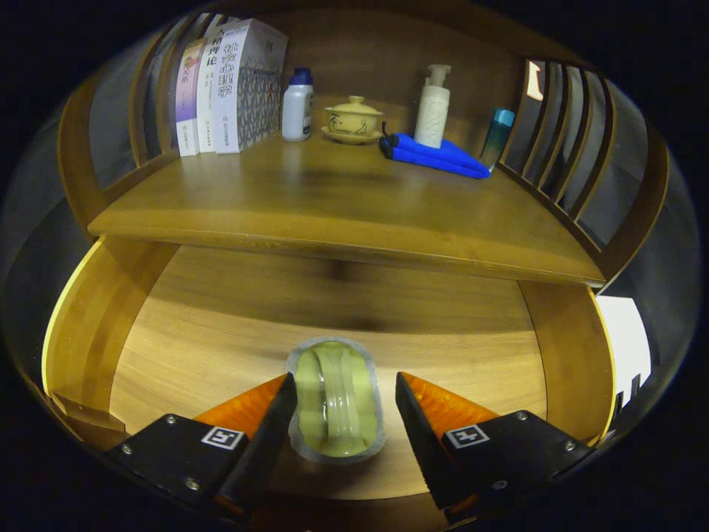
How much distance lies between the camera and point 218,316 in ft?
0.690

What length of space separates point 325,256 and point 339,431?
11.4cm

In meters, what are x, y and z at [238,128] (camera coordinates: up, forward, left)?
(0.188, 0.214, 0.132)

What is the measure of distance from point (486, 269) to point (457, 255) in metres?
0.024

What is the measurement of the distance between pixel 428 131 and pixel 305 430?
0.410m

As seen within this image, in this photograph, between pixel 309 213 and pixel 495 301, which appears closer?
pixel 309 213

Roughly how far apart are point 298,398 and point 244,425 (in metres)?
0.048

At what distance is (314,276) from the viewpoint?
0.867 feet

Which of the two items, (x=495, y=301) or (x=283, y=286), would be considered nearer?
(x=283, y=286)

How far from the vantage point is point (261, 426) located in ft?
0.250

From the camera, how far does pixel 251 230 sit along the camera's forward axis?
13.0cm

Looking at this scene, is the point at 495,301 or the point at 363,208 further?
the point at 495,301

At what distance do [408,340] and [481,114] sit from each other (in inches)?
18.35

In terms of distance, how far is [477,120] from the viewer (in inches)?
13.02

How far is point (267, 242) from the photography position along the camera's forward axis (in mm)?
127

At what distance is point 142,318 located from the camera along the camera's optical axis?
18.4 cm

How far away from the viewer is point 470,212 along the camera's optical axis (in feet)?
0.620

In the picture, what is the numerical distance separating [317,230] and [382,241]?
1.51 inches

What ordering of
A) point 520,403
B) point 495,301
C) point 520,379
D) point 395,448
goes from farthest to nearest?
point 495,301
point 520,379
point 520,403
point 395,448

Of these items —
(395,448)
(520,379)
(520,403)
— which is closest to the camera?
(395,448)

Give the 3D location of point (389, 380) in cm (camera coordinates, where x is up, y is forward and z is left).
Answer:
(-11.8, 19.6, -3.3)

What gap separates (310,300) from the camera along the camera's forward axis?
9.57 inches

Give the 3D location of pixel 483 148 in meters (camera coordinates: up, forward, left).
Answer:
(0.226, 0.317, -0.217)
